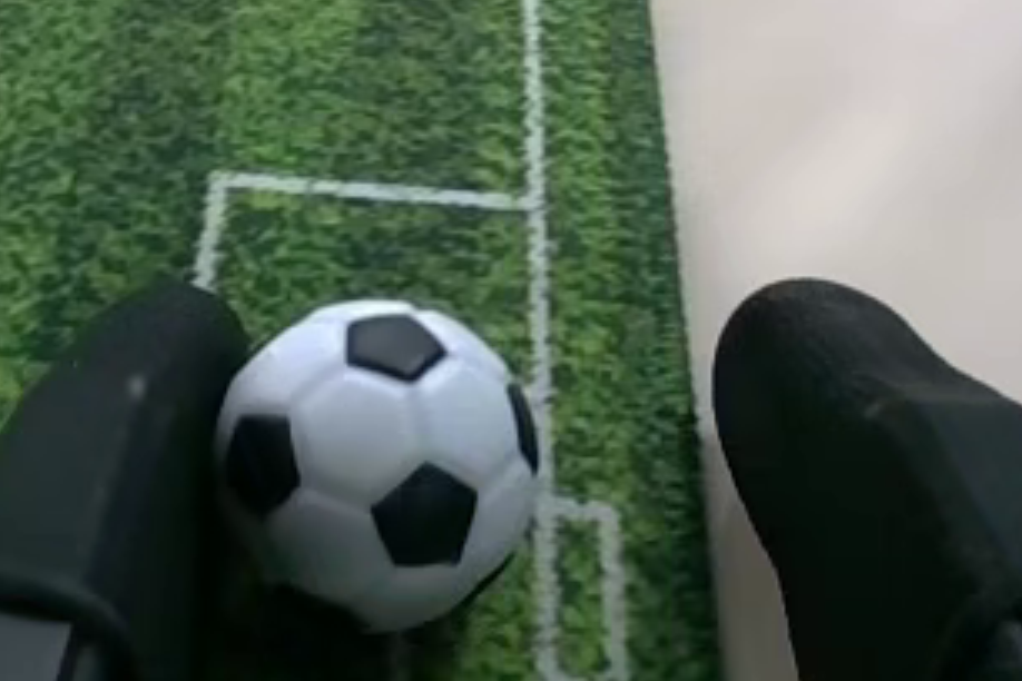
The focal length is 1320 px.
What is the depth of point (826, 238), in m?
0.127
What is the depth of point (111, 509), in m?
0.071
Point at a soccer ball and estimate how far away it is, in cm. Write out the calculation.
Location: (382, 459)
Opposite edges: (291, 329), (469, 595)
Size in pixels = sqrt((469 - 291)^2 + (595 - 329)^2) = 320 px
Physical size ≈ 2.2 cm
Depth = focal length * physical size / size in pixels = 1320 * 2.2 / 320 = 9.1 cm
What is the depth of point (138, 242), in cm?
12.3
